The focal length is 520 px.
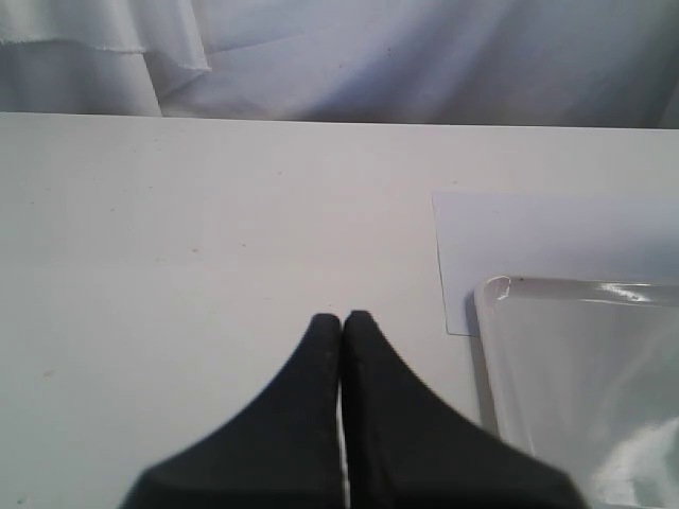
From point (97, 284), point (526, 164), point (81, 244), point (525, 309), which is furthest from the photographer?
point (526, 164)

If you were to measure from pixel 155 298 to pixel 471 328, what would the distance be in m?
0.242

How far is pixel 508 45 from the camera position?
81.8 centimetres

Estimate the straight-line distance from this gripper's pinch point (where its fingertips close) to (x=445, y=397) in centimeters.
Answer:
23.2

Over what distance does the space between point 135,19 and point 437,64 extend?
1.541 feet

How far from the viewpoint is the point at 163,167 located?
59.9 cm

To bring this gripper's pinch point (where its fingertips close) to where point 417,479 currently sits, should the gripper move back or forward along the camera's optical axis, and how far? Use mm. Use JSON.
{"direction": "back", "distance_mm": 65}

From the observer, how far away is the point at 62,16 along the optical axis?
774 mm

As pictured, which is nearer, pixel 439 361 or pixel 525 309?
pixel 439 361

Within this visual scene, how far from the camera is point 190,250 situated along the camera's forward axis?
1.516ft

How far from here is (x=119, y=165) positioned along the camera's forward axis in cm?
60.3

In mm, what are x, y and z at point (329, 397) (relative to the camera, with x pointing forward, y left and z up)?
(80, 1, -25)

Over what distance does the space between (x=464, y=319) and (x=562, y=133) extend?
1.280ft

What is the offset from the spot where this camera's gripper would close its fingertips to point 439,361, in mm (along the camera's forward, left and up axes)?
(234, -67, -56)

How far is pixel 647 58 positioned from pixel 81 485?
903mm

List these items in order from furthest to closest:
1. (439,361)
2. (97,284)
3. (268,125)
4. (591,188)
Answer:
(268,125), (591,188), (97,284), (439,361)

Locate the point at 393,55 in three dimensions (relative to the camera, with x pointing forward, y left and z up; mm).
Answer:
(824, -87, 275)

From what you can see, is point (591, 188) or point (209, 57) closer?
point (591, 188)

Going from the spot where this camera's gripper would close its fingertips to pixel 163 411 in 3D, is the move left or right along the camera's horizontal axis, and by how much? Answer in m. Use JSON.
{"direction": "left", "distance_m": 0.109}

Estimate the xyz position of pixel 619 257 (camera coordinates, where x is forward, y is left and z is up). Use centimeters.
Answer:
(44.8, -23.9, -2.3)

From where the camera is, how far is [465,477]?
55 mm

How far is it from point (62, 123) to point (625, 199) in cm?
69.6

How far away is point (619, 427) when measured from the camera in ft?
1.014

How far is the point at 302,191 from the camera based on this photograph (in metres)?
0.547

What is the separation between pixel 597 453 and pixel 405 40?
26.22 inches

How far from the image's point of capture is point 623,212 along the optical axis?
19.95 inches

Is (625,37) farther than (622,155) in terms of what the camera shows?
Yes
